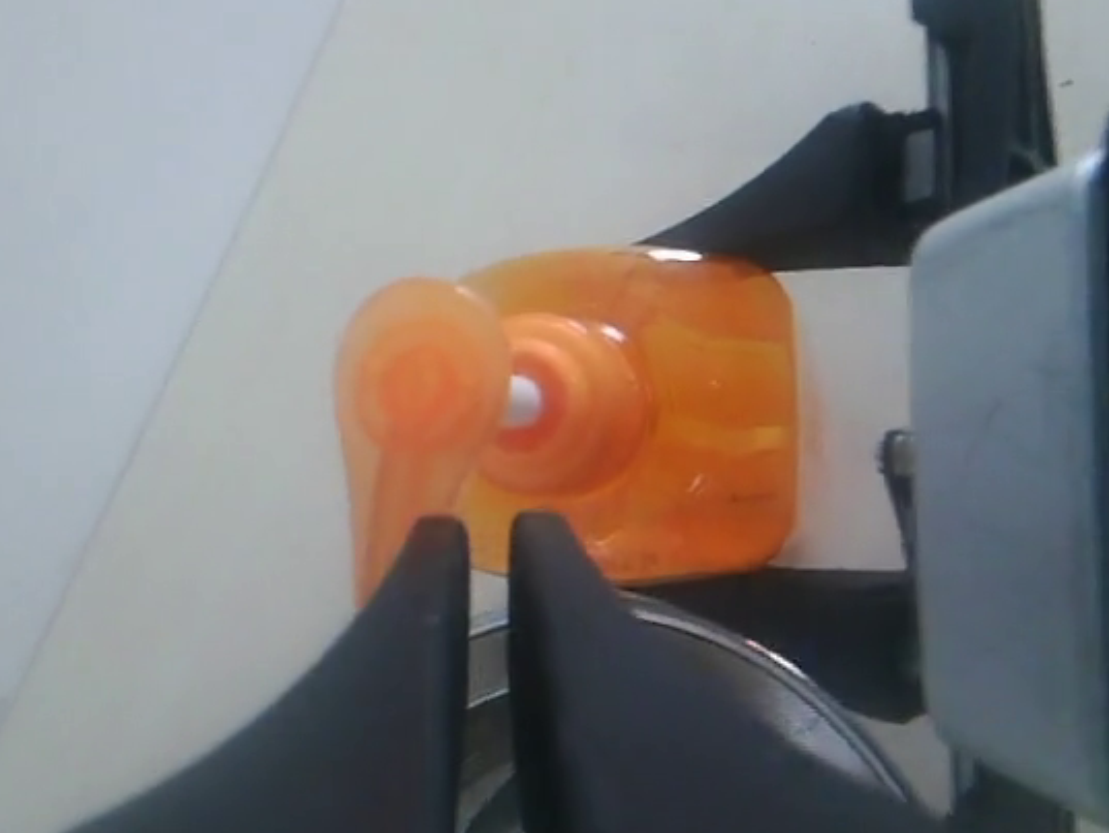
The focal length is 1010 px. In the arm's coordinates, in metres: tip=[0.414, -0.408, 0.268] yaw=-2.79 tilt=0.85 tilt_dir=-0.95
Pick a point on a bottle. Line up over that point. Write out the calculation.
Bottle: pixel (614, 389)
Going straight down, the gripper lands at: (711, 787)
Error right in the picture ≈ 0.008 m, after correcting for the viewing angle (in raw pixels, the point is left of the landing spot)
Error up in the picture ≈ 0.056 m
Picture right, in the arm's axes = (cos(yaw), sin(yaw)) = (cos(-2.79), sin(-2.79)) = (-0.939, -0.344)
Picture up, in the arm's axes = (-sin(yaw), cos(yaw)) = (0.344, -0.939)
Move = error right × picture right + error up × picture up = 0.008 × (-0.939, -0.344) + 0.056 × (0.344, -0.939) = (0.012, -0.055) m
Goal = tip + move = (0.414, -0.408) + (0.012, -0.055) = (0.426, -0.463) m
Distance to move = √(0.012² + (-0.055)²) = 0.056 m
Lined up to begin with (within 0.02 m)? 0.056 ≥ 0.02, so no
